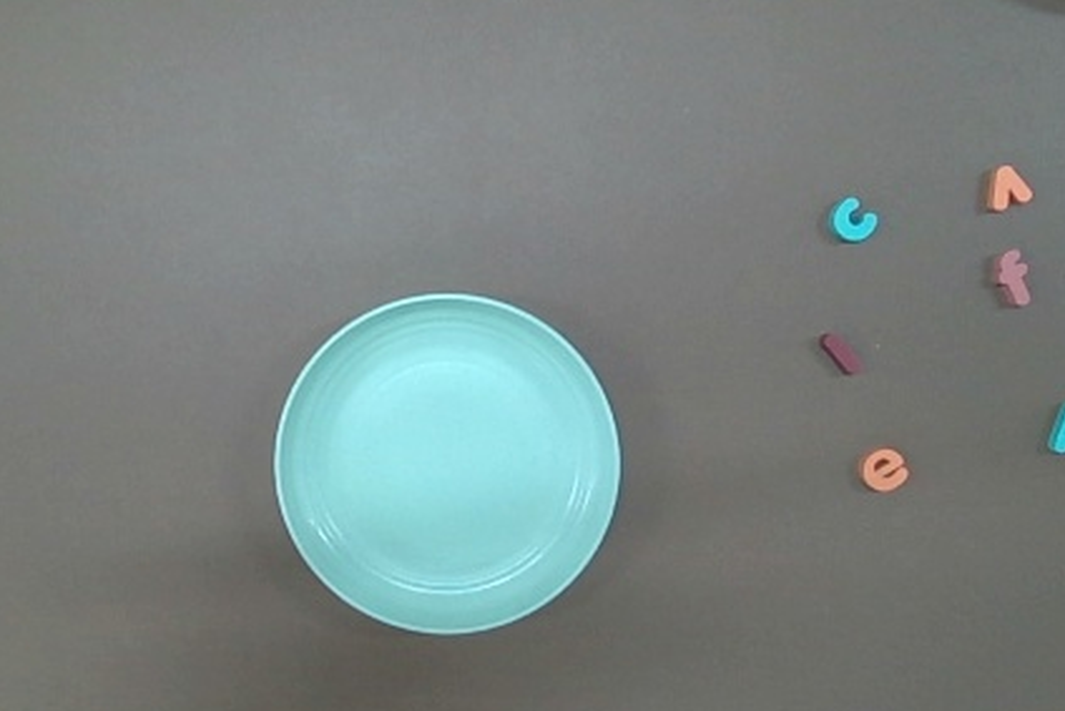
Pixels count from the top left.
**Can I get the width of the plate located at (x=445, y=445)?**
197 mm

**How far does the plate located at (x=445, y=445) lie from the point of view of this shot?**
576 mm

